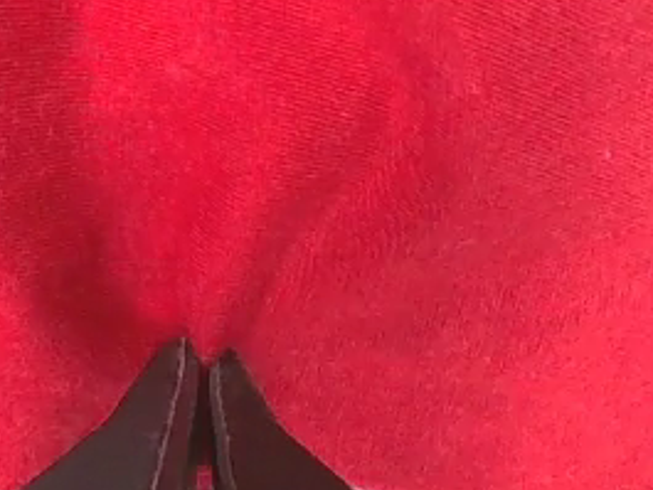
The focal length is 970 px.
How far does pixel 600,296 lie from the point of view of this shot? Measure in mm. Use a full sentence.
In this image, the depth of pixel 600,296 is roughly 144 mm.
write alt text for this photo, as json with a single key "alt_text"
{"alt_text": "close-up of red fabric with soft folds, with two dark gripper tips at the bottom edge"}
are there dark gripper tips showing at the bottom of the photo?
yes, two dark tips poke in at the bottom.
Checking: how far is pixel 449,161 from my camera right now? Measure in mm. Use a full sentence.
The distance from the camera to pixel 449,161 is 135 mm.
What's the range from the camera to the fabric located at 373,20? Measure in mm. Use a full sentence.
The picture puts the fabric located at 373,20 at a depth of 128 mm.
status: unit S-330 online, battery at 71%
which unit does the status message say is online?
unit S-330
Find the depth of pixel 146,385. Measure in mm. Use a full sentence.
The distance between the camera and pixel 146,385 comes out to 120 mm.
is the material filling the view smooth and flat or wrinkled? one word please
wrinkled
